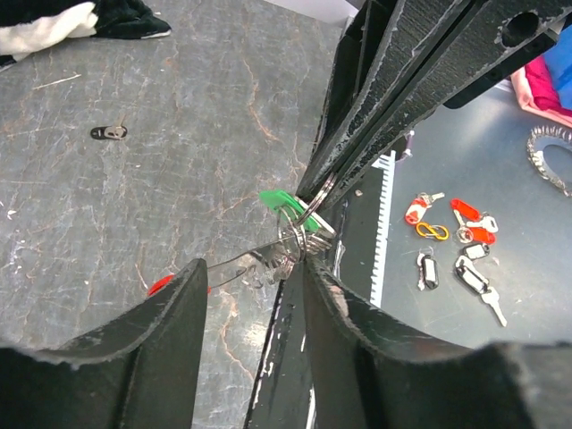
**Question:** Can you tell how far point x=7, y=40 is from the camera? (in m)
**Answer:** 0.479 meters.

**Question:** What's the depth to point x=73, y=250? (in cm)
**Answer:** 42.8 centimeters.

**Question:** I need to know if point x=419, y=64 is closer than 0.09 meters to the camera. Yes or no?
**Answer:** No.

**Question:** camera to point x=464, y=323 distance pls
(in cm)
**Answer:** 51.9 centimeters.

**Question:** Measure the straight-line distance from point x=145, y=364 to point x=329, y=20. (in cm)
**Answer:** 84.3 centimeters.

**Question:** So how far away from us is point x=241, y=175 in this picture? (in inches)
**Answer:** 21.4 inches.

